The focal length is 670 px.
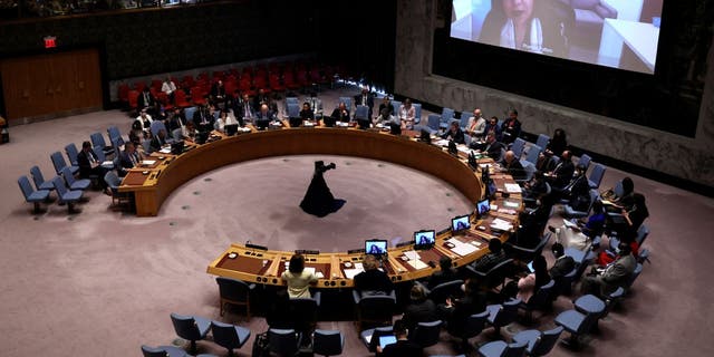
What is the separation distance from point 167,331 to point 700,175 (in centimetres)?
1149

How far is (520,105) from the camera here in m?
17.9

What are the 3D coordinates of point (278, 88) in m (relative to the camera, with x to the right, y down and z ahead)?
(-2.56, -2.92, 21.67)

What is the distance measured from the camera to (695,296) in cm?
1058

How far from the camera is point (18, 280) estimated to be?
1078 cm

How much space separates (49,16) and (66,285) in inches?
428

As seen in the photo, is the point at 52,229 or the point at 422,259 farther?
the point at 52,229

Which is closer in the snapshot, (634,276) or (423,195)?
(634,276)

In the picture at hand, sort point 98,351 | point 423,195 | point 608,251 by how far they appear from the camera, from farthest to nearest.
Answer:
point 423,195
point 608,251
point 98,351

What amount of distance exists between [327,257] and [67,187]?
6.83m

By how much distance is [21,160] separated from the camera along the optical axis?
16203 millimetres

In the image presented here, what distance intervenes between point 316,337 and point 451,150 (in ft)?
23.4

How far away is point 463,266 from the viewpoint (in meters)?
10.0

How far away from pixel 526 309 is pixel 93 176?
9.46 m

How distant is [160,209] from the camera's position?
1355 centimetres

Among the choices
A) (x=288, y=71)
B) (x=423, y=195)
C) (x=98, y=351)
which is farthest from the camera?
(x=288, y=71)

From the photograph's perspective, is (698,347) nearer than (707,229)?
Yes

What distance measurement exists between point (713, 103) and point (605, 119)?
2.69 m

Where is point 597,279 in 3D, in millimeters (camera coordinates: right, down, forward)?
(3609, 1516, 9992)

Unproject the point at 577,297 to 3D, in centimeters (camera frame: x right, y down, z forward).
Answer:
(344, 186, 1040)

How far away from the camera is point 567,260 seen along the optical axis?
386 inches

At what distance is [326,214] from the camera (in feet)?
44.0

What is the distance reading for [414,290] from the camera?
8.29 metres
